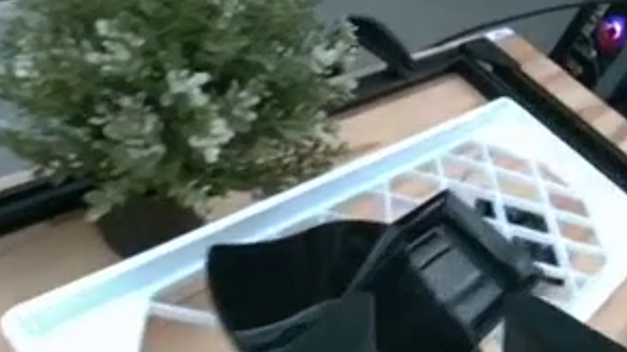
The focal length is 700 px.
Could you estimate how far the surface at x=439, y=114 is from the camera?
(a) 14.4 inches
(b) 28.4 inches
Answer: (b) 28.4 inches
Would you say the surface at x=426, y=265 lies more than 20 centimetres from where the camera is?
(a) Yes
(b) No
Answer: (a) Yes
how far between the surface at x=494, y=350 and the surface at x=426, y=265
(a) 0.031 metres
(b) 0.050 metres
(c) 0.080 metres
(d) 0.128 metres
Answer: (b) 0.050 metres
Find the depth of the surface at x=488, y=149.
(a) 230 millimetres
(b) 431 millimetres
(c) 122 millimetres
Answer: (b) 431 millimetres
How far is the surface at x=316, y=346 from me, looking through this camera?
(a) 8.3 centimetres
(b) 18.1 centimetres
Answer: (a) 8.3 centimetres
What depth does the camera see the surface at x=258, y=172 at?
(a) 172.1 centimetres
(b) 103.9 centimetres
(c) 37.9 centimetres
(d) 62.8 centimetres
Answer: (c) 37.9 centimetres
